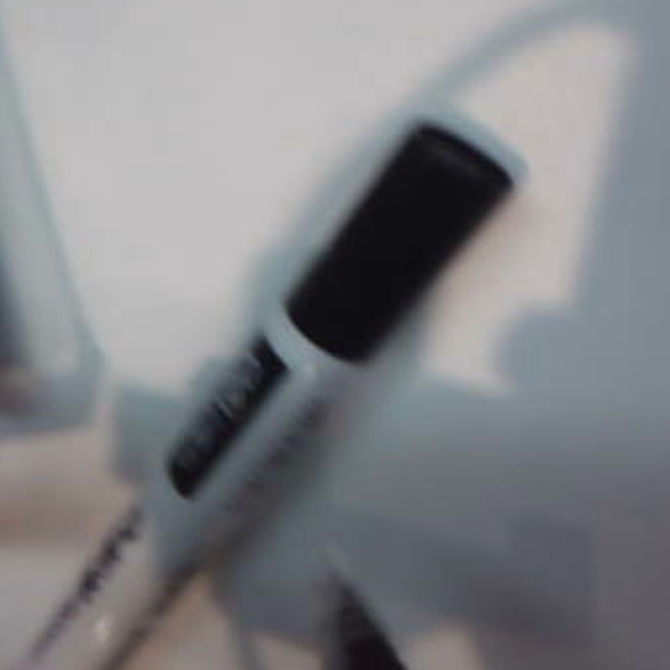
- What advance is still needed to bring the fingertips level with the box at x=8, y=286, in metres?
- 0.074 m
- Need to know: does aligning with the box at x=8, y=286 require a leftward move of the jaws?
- Yep
